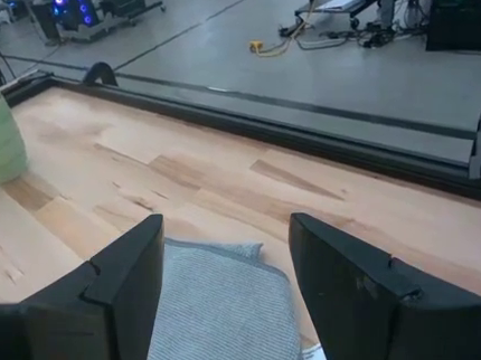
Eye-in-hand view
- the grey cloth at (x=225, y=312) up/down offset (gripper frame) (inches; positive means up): -5
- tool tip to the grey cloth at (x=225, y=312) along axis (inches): 4
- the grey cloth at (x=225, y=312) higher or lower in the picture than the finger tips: lower
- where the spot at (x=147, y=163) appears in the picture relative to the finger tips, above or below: above
